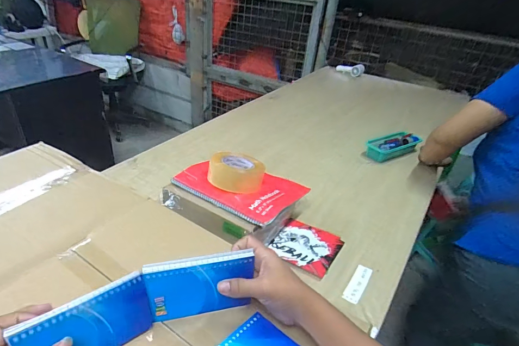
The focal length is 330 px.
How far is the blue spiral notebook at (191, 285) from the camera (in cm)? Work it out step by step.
Edges: (146, 292), (254, 273)
True span ≈ 13.2 cm
Span in pixels = √((254 - 146)² + (292 - 273)²) = 110 px
Depth = focal length × true span / span in pixels = 330 × 13.2 / 110 = 39.6 cm
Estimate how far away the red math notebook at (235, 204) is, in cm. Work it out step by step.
Edges: (176, 174), (288, 207)
True span ≈ 28.4 cm
Span in pixels = √((288 - 176)² + (207 - 174)²) = 117 px
Depth = focal length × true span / span in pixels = 330 × 28.4 / 117 = 80.1 cm
